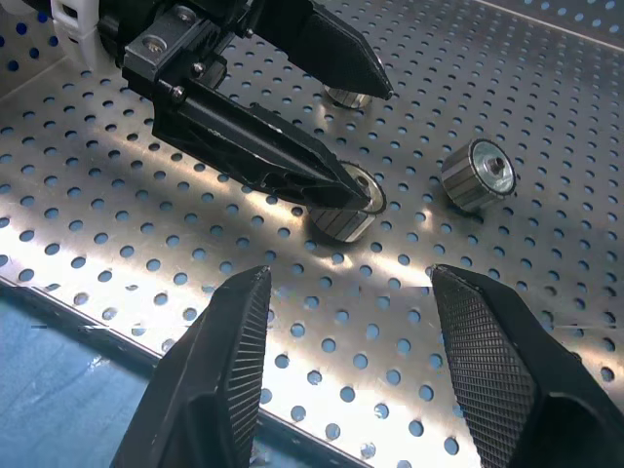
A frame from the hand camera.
Estimate the real-world distance between pixel (607, 90) and pixel (143, 114). I'd say 396 millimeters.
whats closer to the camera pixel (143, 114) or pixel (561, 92) Pixel (143, 114) is in front.
Which is nearest the camera out of pixel (278, 311) and pixel (607, 90)? The closer one is pixel (278, 311).
